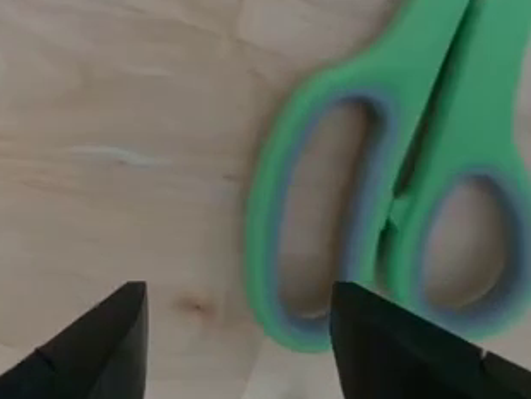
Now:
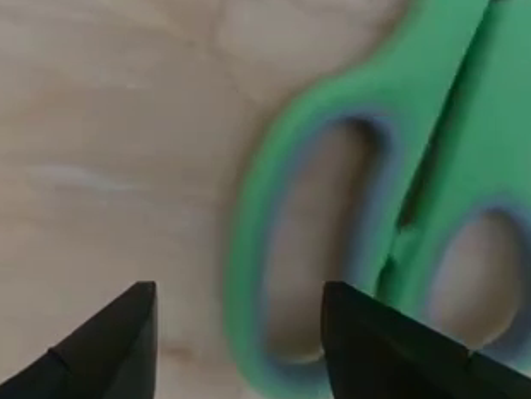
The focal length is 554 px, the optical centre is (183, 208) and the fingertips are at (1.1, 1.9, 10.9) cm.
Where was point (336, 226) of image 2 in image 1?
[340, 195]
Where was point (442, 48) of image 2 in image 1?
[430, 39]
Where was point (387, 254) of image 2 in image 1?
[386, 217]
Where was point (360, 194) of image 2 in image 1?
[361, 166]
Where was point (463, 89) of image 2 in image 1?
[449, 74]
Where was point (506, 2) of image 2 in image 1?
out of view
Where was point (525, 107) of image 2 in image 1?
[504, 89]
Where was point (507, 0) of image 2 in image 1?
out of view
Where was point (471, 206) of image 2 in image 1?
[459, 175]
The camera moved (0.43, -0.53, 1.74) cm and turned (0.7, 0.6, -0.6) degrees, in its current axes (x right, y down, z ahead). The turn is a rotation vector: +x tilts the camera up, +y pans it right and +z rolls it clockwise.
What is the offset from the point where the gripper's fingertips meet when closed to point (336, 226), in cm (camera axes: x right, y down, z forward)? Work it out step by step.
Same point in image 1: (340, 195)
Lens distortion: small
Corrected for the turn = (340, 195) rotated by (-0.7, -0.6, 0.6) degrees = (334, 203)
Disparity in y = 203 - 226 = -23 px
Pixels from centre = 203 - 208 = -5 px
Depth = (focal length · move down - pixels from centre · move ahead) / disparity = (554 · (-0.53) - (-5) · 1.74) / (-23) = (-293.62 - (-8.7)) / (-23) = -284.92 / (-23) = 12.4 cm
Right of the camera = (x - centre x) · depth / focal length = (336 - 183) · 12.4 / 554 = 3.4 cm
Down from the camera = (y - centre y) · depth / focal length = (226 - 208) · 12.4 / 554 = 0.4 cm
Offset = (right, down, depth) - fingertips = (3.4, 0.4, 12.4) - (1.1, 1.9, 10.9) = (2.3, -1.5, 1.5) cm
Would closing now pinch that exact spot? no
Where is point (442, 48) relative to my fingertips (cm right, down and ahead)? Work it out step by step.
Same point in image 1: (430, 39)
Lens distortion: small
Corrected for the turn = (430, 39) rotated by (-0.7, -0.6, 0.6) degrees = (424, 50)
Disparity in x = 424 - 442 = -18 px
Pixels from centre = 424 - 183 = 241 px
Depth = (focal length · move right - pixels from centre · move ahead) / disparity = (554 · 0.43 - 241 · 1.74) / (-18) = (238.22 - 419.34) / (-18) = -181.12 / (-18) = 10.1 cm
Right of the camera = (x - centre x) · depth / focal length = (442 - 183) · 10.1 / 554 = 4.7 cm
Down from the camera = (y - centre y) · depth / focal length = (48 - 208) · 10.1 / 554 = -2.9 cm
Offset = (right, down, depth) - fingertips = (4.7, -2.9, 10.1) - (1.1, 1.9, 10.9) = (3.6, -4.8, -0.8) cm
Would closing now pinch that exact spot? no
